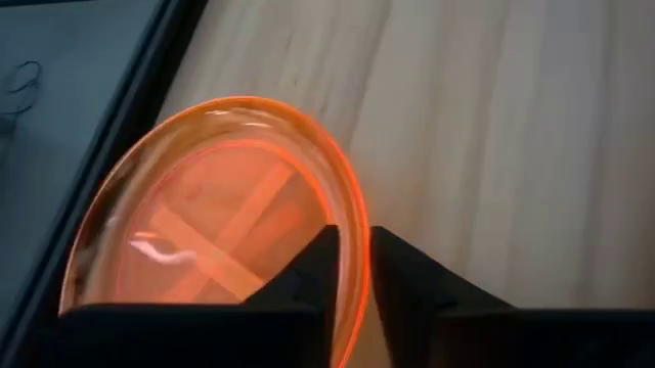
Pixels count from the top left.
**Question:** What is the depth value of the point at (593, 19)? Answer in centimeters.
**Answer:** 13 cm

**Question:** Depth ordering question: the translucent neon orange plate at pixel (221, 214) in front of the point at (22, 255) relative to the camera? Write 1 for yes and 0 for no.
**Answer:** 1

**Question:** If you measured from the camera, would the point at (588, 219) or the point at (148, 293) be closer?
**Answer:** the point at (588, 219)

**Question:** Does the point at (614, 192) appear deeper in the image than the point at (124, 145)? Write 1 for yes and 0 for no.
**Answer:** 0

**Question:** The point at (169, 155): more than 10 cm from the lens or not? Write 1 for yes and 0 for no.
**Answer:** 1

